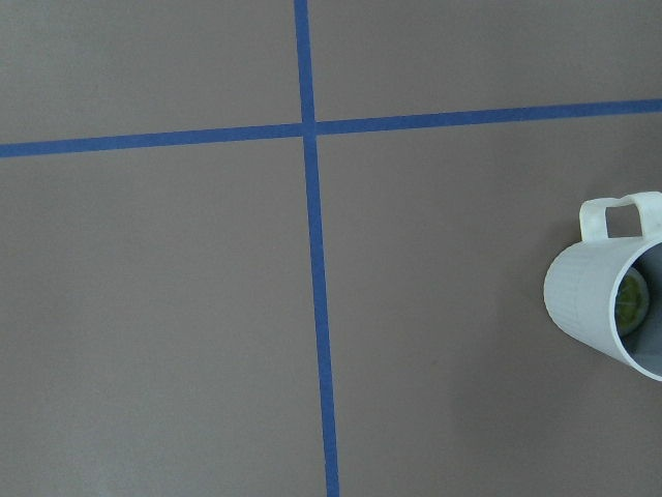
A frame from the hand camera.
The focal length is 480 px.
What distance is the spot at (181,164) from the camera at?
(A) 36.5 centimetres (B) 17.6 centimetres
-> A
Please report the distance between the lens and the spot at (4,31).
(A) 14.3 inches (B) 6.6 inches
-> A
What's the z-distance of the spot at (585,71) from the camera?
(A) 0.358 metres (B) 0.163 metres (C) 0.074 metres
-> A
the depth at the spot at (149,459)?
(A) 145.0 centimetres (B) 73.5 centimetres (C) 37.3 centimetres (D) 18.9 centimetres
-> C
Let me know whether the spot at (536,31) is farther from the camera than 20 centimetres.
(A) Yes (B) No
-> A
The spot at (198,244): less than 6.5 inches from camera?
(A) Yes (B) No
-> B
